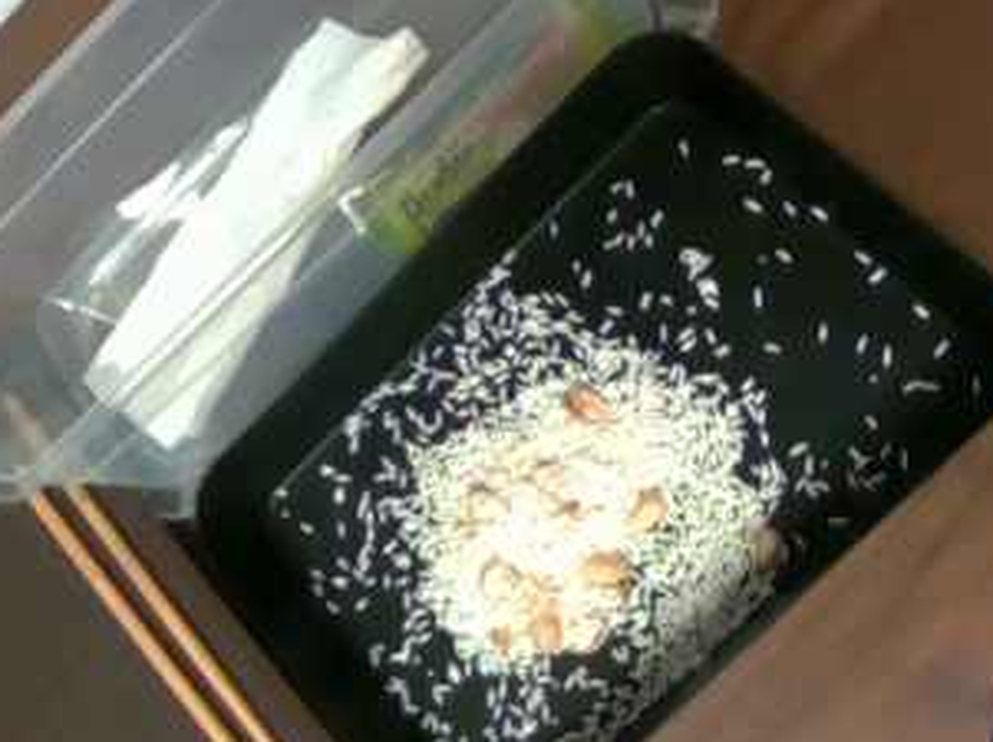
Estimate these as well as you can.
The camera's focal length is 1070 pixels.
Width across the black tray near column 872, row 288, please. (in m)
0.190 m.
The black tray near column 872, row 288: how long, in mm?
286 mm.
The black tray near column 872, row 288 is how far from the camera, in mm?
387 mm.
